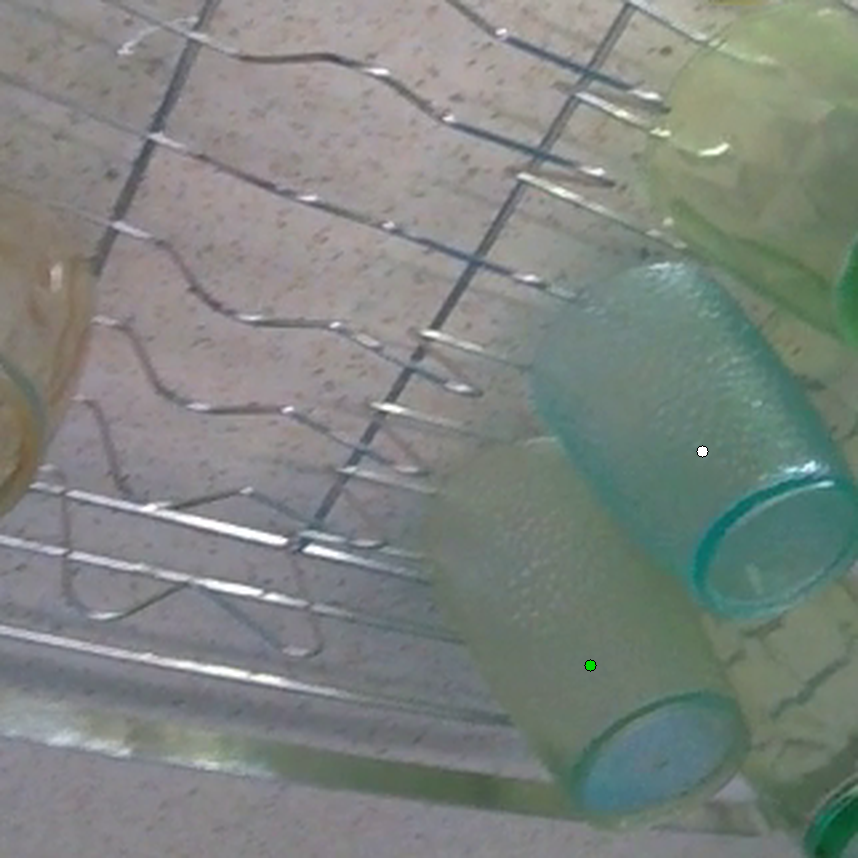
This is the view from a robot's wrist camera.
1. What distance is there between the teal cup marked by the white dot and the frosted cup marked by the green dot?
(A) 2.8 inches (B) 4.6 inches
A
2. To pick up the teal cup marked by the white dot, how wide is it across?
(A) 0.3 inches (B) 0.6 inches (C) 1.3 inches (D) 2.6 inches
D
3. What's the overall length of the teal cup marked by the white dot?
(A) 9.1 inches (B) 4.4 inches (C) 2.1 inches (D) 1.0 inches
B
